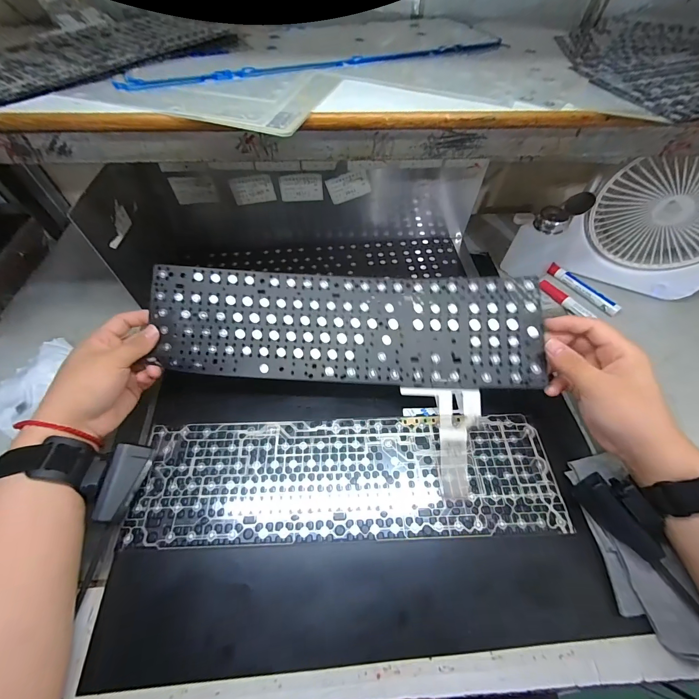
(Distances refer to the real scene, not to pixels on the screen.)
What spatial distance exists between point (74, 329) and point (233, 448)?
31.8 cm

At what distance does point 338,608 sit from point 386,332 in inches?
10.24

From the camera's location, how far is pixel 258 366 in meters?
0.357

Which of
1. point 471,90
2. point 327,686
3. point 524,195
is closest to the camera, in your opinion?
point 327,686

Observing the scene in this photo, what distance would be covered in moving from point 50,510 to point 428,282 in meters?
0.415

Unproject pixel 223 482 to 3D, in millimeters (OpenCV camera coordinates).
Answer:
(-128, 135, 333)

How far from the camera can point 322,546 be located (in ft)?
0.989

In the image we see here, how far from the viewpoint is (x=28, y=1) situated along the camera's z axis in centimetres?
35.7

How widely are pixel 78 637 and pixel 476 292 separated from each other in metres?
0.475

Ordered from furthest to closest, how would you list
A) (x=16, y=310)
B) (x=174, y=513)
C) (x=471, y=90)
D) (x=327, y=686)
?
1. (x=16, y=310)
2. (x=174, y=513)
3. (x=471, y=90)
4. (x=327, y=686)

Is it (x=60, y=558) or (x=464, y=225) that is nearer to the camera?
(x=60, y=558)

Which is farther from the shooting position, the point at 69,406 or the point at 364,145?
the point at 69,406

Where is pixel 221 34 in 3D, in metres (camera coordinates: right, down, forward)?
(-0.134, -0.332, 0.345)

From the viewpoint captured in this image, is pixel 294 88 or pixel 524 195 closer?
pixel 294 88

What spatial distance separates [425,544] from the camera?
0.992 feet

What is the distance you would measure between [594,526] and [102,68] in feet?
1.999

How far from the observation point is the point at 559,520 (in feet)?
1.035

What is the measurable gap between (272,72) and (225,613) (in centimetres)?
47.6

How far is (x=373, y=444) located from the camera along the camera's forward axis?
355mm

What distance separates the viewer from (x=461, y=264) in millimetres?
525

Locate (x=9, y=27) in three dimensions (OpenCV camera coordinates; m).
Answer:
(-0.405, -0.384, 0.391)

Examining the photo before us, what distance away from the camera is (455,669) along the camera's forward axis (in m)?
0.256

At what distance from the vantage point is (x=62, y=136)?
0.853ft
